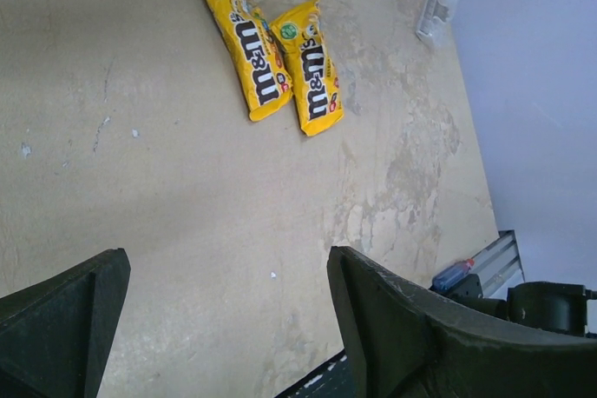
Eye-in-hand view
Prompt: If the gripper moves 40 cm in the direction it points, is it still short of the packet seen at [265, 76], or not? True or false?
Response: false

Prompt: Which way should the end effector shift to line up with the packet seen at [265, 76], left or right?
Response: The answer is right.

